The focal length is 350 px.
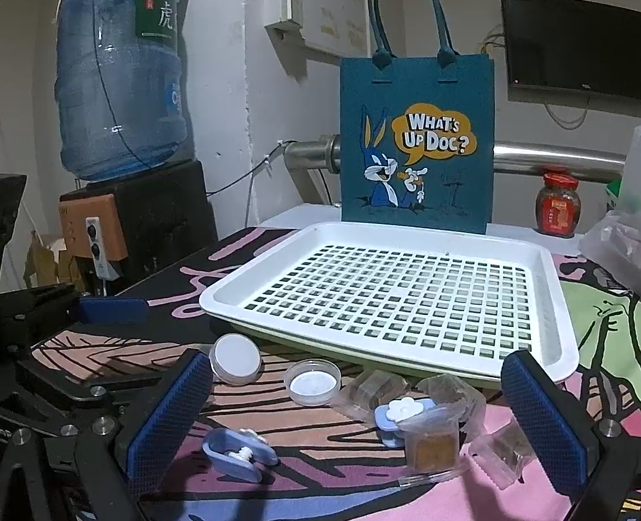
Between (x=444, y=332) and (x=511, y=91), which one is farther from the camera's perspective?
(x=511, y=91)

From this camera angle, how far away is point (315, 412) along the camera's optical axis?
0.221m

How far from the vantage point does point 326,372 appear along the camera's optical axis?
10.02 inches

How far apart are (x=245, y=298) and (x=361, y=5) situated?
1.114m

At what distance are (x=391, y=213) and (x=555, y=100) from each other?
1.302 m

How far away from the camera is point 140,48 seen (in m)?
0.434

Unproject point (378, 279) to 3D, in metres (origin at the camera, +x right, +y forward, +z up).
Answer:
(0.063, 0.373, -0.021)

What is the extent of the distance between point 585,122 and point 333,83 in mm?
1229

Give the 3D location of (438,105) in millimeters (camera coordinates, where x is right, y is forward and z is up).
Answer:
(185, 488, 248)

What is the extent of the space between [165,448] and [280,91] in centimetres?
72.9

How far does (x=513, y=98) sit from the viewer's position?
4.236 ft

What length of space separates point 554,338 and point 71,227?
2.370ft

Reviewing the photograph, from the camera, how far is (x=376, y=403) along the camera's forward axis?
21.1cm

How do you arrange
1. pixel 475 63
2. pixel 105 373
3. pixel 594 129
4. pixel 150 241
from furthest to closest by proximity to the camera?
pixel 594 129, pixel 150 241, pixel 475 63, pixel 105 373

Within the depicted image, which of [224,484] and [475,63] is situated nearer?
[224,484]

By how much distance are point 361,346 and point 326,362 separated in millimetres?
42

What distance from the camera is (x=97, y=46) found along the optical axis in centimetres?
39.6

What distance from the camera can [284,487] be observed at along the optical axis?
0.539 ft

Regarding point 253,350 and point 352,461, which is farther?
point 253,350

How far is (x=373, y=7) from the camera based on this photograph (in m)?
0.453

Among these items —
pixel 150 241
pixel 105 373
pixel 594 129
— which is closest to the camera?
pixel 105 373

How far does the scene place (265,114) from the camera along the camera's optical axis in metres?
0.651

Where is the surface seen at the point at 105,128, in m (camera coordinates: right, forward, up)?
(-0.359, 0.456, 0.210)
